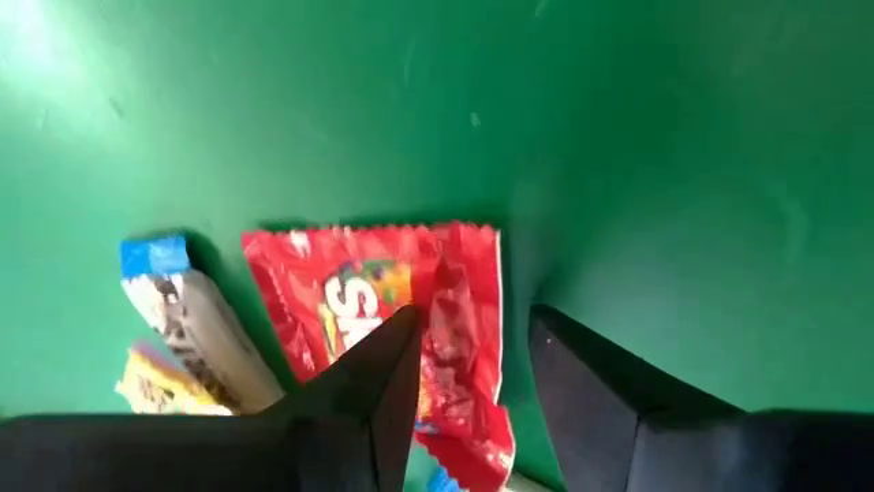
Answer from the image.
Operator: Copying the photo's arrangement of the red packet located at [363, 301] and the white-and-blue bar located at [191, 321] onto a shelf, which side would the red packet located at [363, 301] occupy, left or right?
Robot: Right.
Operator: Which direction, left or right from the camera's perspective, does the white-and-blue bar located at [191, 321] travel if someone pushes it directly toward the red packet located at [363, 301]?
Robot: Right.
